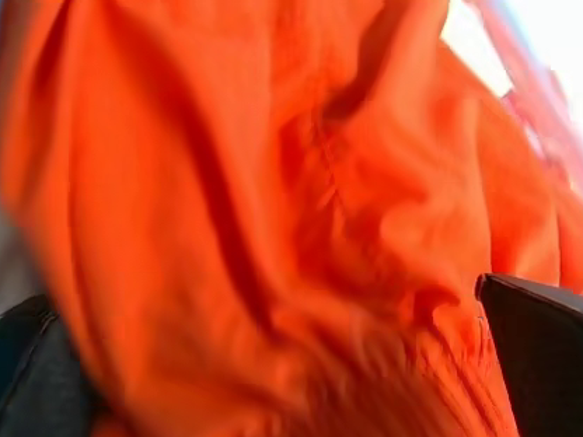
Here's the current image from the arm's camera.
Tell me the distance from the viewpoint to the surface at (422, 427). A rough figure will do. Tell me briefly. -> Estimated at 9 centimeters.
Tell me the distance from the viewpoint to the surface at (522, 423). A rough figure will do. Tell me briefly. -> Estimated at 9 centimeters.
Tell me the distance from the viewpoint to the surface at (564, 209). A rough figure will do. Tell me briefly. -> Estimated at 16 centimeters.
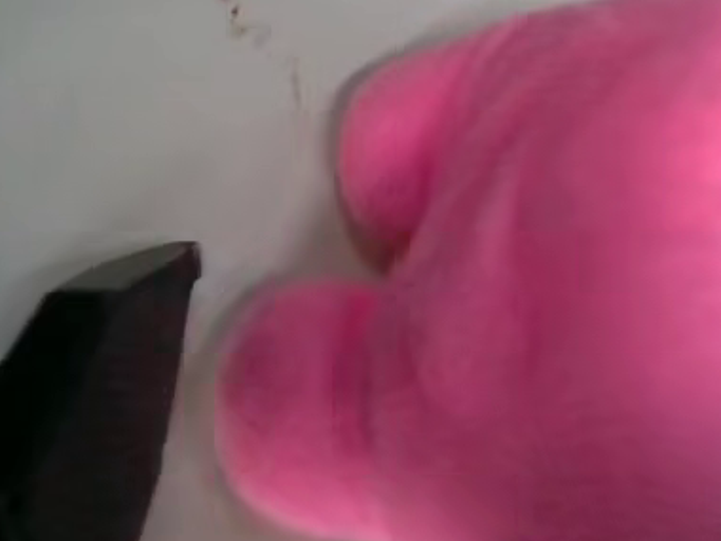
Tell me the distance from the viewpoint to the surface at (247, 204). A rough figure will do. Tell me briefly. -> Estimated at 12 centimeters.
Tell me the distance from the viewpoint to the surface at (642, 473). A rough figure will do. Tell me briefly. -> Estimated at 7 centimeters.
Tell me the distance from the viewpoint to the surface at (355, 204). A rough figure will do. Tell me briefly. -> Estimated at 12 centimeters.
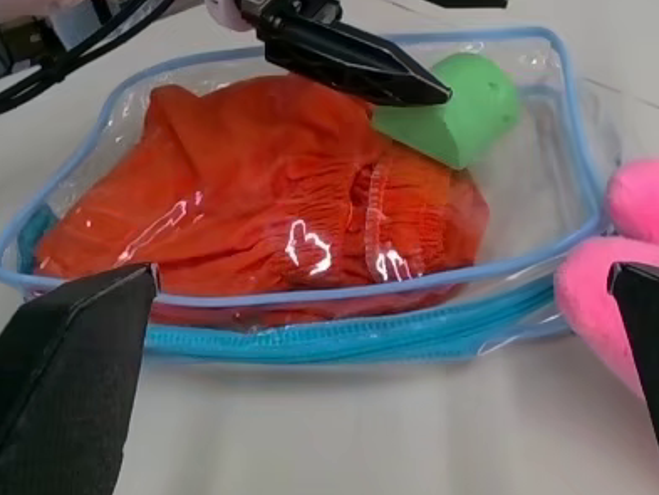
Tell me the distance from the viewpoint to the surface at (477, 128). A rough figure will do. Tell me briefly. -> Estimated at 27 centimeters.
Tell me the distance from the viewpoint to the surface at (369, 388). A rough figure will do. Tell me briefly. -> Estimated at 23 centimeters.
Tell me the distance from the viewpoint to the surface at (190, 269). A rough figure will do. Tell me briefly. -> Estimated at 25 centimeters.
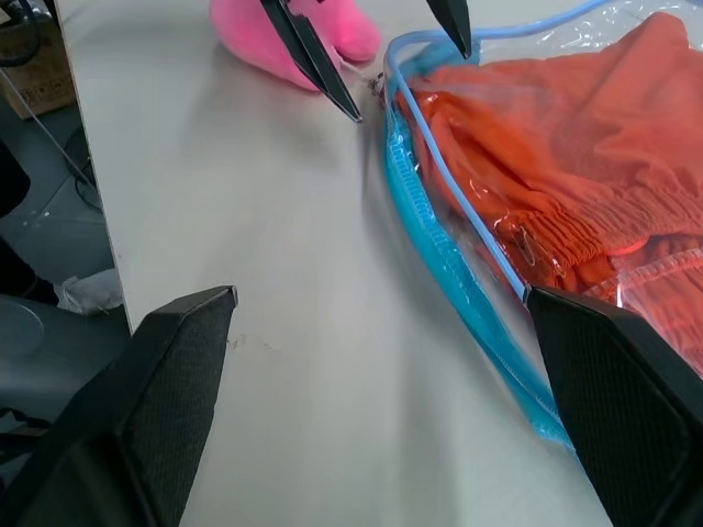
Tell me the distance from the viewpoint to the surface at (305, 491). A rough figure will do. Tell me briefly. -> Estimated at 14 centimeters.
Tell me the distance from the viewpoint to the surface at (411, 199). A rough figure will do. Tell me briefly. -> Estimated at 20 centimeters.
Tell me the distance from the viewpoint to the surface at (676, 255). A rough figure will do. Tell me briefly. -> Estimated at 16 centimeters.
